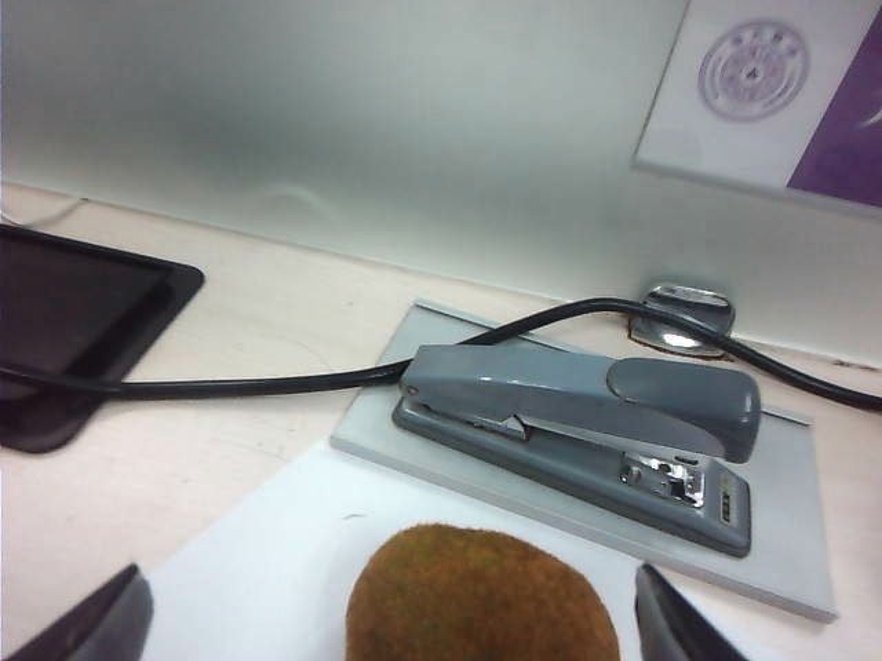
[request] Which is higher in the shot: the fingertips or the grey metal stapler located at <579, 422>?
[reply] The grey metal stapler located at <579, 422>.
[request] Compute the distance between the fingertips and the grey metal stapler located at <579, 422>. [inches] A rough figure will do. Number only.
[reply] 5
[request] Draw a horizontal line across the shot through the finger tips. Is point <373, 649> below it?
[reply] Yes.
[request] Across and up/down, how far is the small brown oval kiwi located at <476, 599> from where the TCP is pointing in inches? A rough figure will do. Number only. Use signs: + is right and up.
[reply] (1, -2)
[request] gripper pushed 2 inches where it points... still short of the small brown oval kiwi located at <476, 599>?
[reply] No.
